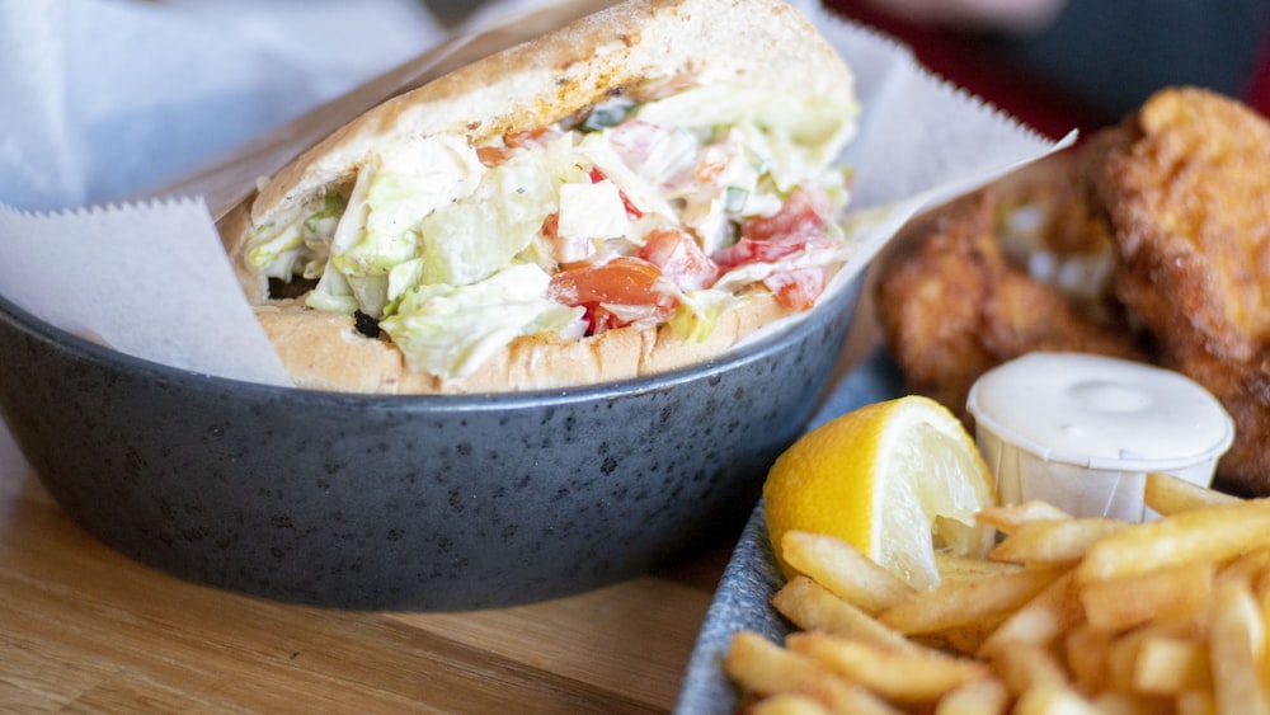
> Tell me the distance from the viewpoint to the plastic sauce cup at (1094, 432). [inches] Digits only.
16.3
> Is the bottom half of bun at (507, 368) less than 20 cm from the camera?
No
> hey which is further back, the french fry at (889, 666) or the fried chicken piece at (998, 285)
fried chicken piece
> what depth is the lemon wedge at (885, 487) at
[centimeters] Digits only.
37.6
